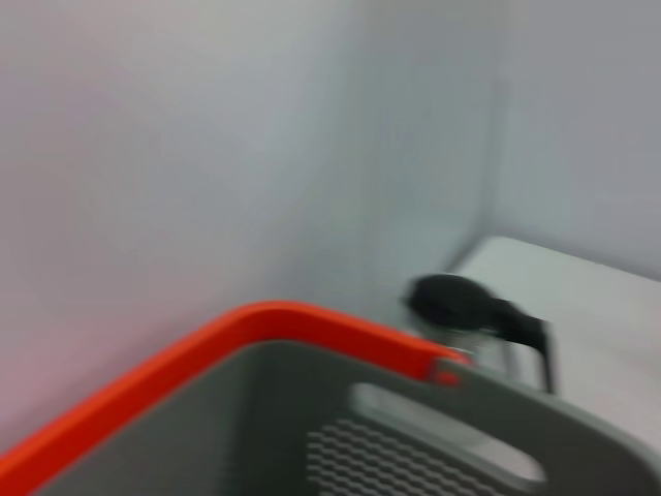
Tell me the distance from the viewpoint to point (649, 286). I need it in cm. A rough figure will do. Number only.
78
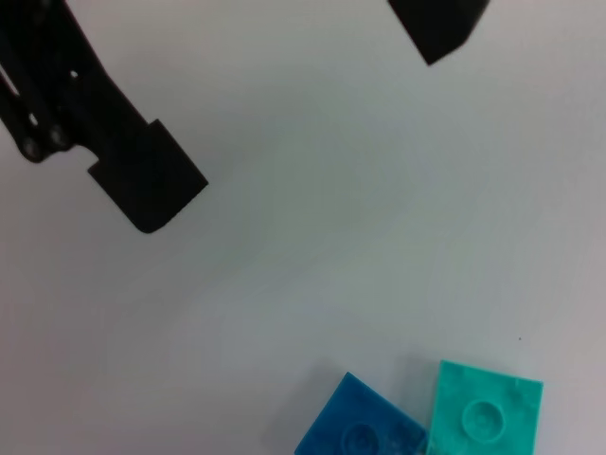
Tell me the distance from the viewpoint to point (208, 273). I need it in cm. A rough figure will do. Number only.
22
